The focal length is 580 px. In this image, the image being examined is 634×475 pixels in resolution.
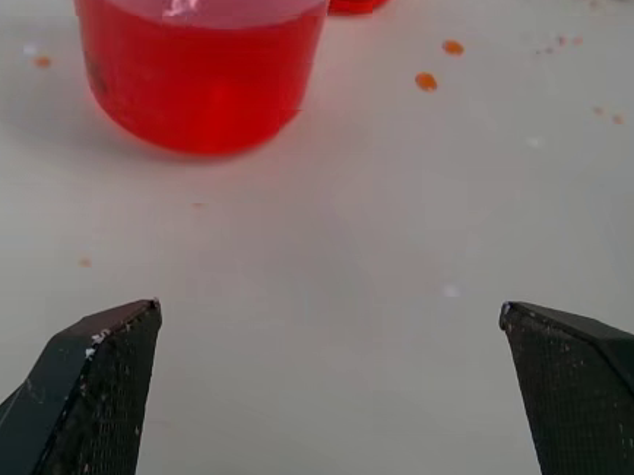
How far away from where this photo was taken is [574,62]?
305mm

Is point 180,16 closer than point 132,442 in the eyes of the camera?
No

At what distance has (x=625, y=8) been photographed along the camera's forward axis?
1.157ft

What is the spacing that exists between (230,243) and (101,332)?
11.6 centimetres

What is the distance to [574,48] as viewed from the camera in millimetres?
313

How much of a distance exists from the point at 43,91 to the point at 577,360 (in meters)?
0.206

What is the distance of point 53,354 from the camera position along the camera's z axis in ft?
0.230

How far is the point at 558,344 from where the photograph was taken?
0.086 meters

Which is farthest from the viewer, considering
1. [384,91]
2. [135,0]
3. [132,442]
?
[384,91]

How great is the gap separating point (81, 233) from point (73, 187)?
0.020 meters

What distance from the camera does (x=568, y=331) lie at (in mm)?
84

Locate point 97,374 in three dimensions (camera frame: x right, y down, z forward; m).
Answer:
(-0.027, 0.017, 0.069)

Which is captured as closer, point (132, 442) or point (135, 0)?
point (132, 442)

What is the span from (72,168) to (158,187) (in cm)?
3.0

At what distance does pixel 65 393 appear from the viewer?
63 millimetres

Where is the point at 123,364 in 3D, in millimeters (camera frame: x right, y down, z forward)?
(-27, 18, 78)

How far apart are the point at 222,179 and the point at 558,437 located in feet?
0.492

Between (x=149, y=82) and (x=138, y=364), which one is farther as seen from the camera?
(x=149, y=82)

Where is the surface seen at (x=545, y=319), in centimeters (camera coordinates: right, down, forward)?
(3.5, 1.3, 9.1)

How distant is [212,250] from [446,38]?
177mm

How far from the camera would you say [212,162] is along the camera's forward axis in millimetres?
211

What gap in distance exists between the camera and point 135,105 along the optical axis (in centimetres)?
18.8

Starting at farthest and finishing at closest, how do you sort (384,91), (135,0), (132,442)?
(384,91)
(135,0)
(132,442)
